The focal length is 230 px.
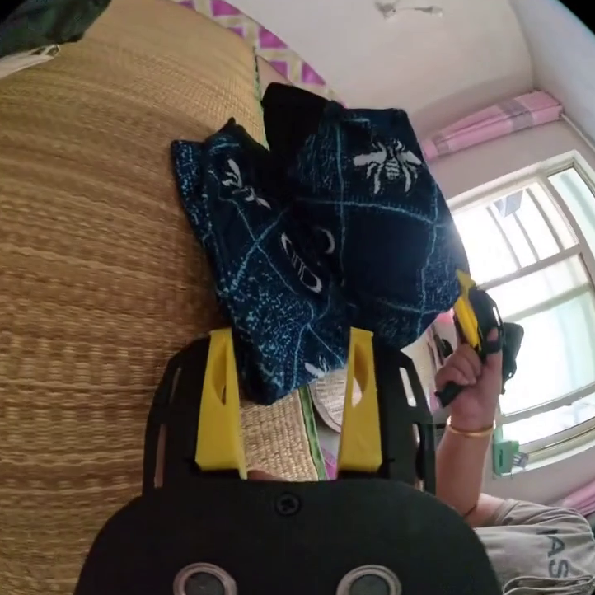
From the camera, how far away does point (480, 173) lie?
1.555 m

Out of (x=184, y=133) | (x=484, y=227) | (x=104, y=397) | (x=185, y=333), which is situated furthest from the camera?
(x=484, y=227)

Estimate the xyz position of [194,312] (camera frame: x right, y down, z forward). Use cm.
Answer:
(-8.4, 1.1, 18.1)

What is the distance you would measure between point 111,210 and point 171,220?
2.22 inches

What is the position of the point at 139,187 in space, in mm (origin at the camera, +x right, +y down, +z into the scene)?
(-144, -106, 175)

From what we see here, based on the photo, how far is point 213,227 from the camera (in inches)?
8.00

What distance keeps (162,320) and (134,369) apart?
4.3 cm

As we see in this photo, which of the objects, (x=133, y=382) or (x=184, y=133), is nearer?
(x=133, y=382)

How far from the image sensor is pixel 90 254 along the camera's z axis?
0.414 feet

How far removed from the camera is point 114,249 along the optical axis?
14.3 cm

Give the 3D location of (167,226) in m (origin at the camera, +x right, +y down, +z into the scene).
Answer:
(-0.116, -0.067, 0.188)

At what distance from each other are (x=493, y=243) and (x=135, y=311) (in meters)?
2.345

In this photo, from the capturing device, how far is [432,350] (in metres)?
1.162

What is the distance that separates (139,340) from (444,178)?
8.083 ft

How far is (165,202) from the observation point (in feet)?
0.636

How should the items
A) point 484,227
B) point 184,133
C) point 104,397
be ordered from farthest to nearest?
point 484,227 → point 184,133 → point 104,397

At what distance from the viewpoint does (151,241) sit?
170 millimetres

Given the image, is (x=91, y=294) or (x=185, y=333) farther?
(x=185, y=333)

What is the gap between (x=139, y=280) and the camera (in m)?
0.152

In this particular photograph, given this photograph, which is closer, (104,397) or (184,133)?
(104,397)

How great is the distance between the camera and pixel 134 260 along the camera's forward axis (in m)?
0.154

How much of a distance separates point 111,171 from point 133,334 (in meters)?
0.152

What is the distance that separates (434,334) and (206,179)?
1737 mm
